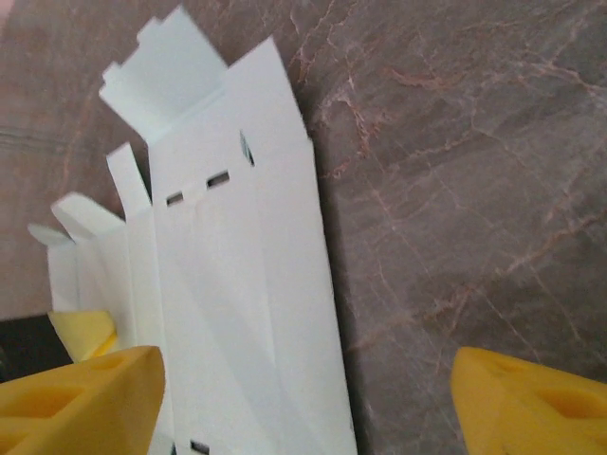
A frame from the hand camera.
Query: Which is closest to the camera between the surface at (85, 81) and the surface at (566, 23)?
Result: The surface at (566, 23).
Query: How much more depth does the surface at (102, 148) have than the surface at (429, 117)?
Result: ~170 mm.
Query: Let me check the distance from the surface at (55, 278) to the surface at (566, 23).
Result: ~420 mm.
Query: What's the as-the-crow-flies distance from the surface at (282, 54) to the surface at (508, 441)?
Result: ~165 mm.
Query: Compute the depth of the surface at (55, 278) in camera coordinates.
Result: ~356 mm.
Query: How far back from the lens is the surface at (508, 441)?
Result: ~70 mm.
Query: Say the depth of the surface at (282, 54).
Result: ~171 mm.
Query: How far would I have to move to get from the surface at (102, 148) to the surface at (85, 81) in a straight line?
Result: ~74 mm.
